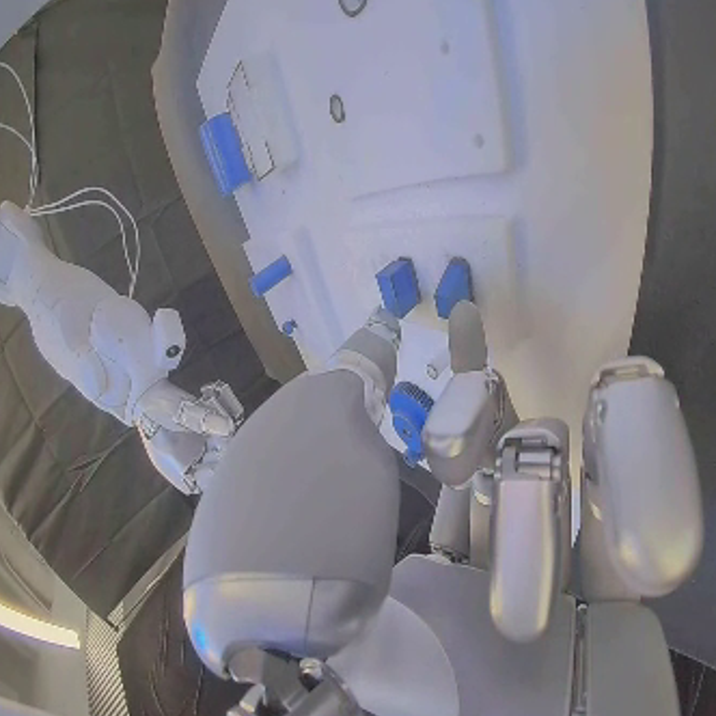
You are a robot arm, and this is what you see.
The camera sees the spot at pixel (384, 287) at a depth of 15 cm.
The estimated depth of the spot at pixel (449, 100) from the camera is 10 cm.
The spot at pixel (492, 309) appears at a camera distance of 12 cm.
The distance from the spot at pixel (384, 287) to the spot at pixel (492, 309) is 6 cm.
